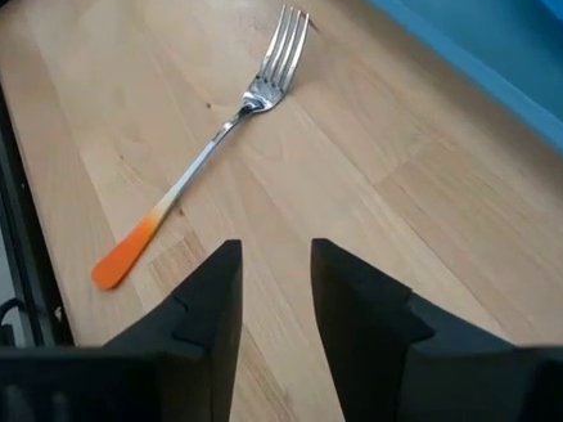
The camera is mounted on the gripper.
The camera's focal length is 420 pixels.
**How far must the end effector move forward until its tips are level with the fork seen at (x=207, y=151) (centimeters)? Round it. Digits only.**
16

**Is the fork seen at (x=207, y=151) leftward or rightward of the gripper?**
left

